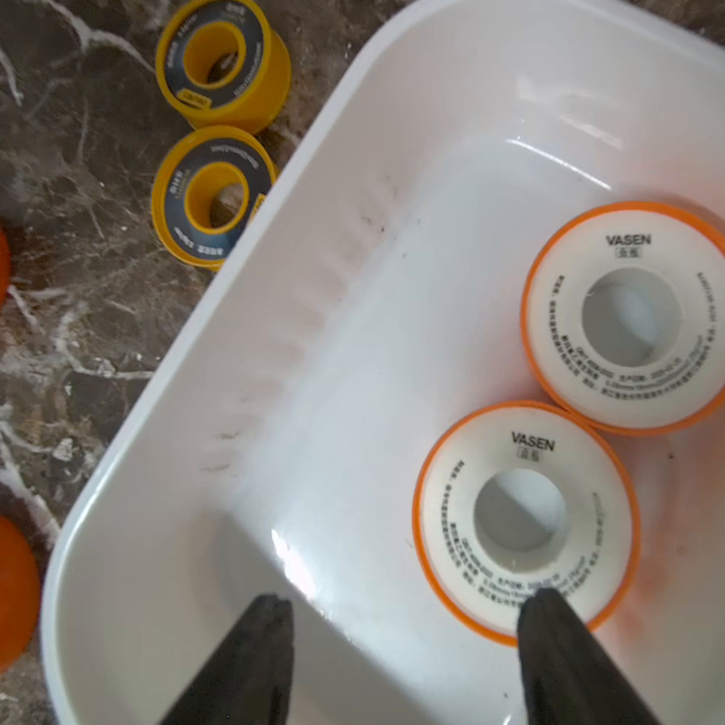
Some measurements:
I need the width of the plain yellow plastic tape spool @ (220, 55). In millimetres, please. Tell me briefly.
Answer:
Maybe 53 mm.
How far is the plain yellow plastic tape spool @ (220, 55) from me, looking through this camera? In millimetres, please. Tell me briefly.
Answer:
Depth: 226 mm.
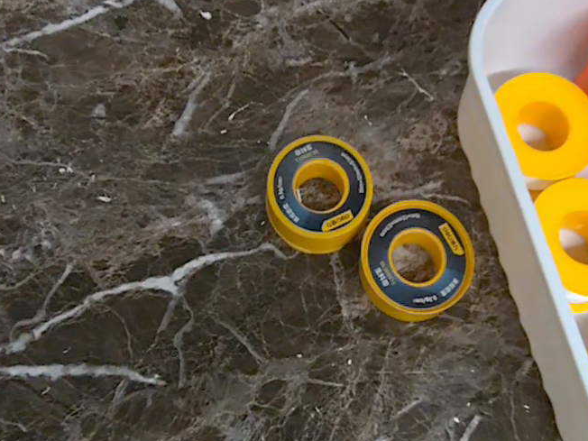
I need the width of the yellow tape spool @ (316, 228). In millimetres, please. Tell me briefly.
Answer:
Maybe 53 mm.
How far is the yellow tape spool @ (316, 228) from me, looking through this camera? In millimetres, please. Tell me briefly.
Answer:
Depth: 303 mm.
